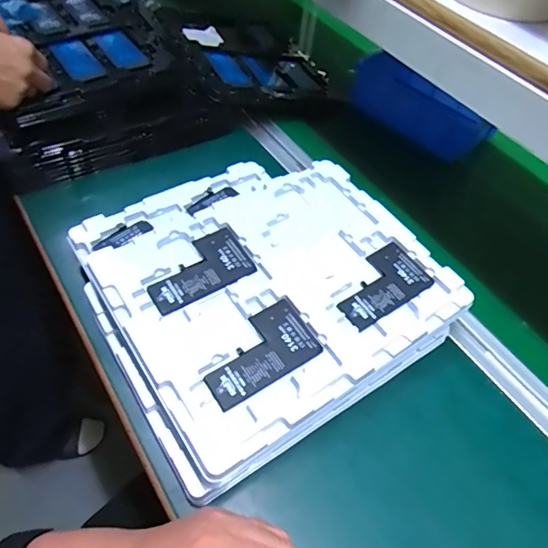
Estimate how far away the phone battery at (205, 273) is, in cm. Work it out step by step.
Opposite edges: (148, 293), (243, 248)
Real size ≈ 9.4 cm
Apparent size = √((243 − 148)² + (293 − 248)²) = 105 px
Focal length ≈ 450 px
Depth = focal length × real size / apparent size = 450 × 9.4 / 105 = 40.3 cm
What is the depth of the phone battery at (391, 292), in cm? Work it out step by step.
Opposite edges: (340, 311), (415, 261)
Real size ≈ 8.3 cm
Apparent size = √((415 − 340)² + (311 − 261)²) = 90 px
Depth = focal length × real size / apparent size = 450 × 8.3 / 90 = 41.5 cm
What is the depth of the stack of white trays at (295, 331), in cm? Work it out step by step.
Opposite edges: (172, 469), (459, 275)
Real size ≈ 33.3 cm
Apparent size = √((459 − 172)² + (469 − 275)²) = 346 px
Depth = focal length × real size / apparent size = 450 × 33.3 / 346 = 43.3 cm
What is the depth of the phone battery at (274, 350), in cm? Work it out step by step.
Opposite edges: (206, 384), (305, 323)
Real size ≈ 9.4 cm
Apparent size = √((305 − 206)² + (384 − 323)²) = 116 px
Depth = focal length × real size / apparent size = 450 × 9.4 / 116 = 36.5 cm
